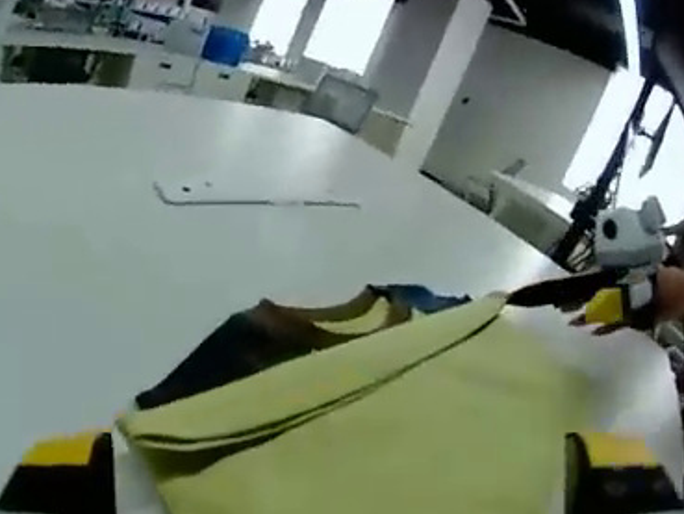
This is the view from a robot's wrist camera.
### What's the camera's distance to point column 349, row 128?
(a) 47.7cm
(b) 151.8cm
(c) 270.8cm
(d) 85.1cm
c

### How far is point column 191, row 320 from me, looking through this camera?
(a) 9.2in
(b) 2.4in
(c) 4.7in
a

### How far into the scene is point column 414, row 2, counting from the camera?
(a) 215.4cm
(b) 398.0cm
b

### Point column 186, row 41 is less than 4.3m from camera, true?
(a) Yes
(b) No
a

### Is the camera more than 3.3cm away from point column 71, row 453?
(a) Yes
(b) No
a

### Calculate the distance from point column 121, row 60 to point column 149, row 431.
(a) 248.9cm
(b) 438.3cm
a

